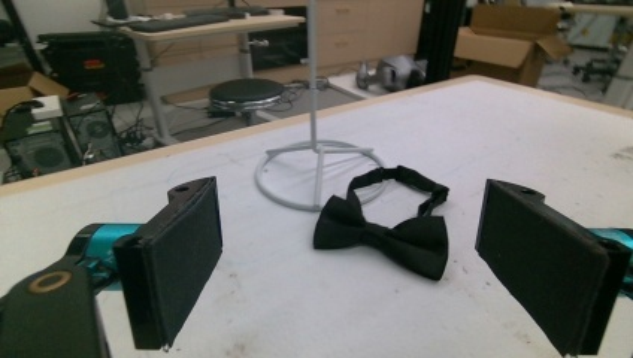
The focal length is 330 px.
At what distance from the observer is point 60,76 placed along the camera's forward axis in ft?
7.106

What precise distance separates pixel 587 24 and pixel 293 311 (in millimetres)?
4787

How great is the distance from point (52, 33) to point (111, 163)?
250.5 cm

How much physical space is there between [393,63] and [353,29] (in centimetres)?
73.9

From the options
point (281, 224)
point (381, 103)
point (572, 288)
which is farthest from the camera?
point (381, 103)

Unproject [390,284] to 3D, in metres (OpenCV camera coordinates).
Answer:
(0.050, 0.072, 0.221)

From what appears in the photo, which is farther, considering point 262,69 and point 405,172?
point 262,69

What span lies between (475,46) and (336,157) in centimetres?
191.6

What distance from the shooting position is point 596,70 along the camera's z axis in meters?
2.820

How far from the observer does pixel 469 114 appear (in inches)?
19.32

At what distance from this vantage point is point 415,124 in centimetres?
45.7

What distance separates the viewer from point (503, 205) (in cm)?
8.8

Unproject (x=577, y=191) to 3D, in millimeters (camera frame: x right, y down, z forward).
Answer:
(255, 12, 314)

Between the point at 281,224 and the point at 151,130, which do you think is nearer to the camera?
the point at 281,224

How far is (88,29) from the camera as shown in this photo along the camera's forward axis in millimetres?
2311

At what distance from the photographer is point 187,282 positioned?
0.076 metres

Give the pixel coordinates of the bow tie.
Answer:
(384,227)

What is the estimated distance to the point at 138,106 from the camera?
7.657 feet
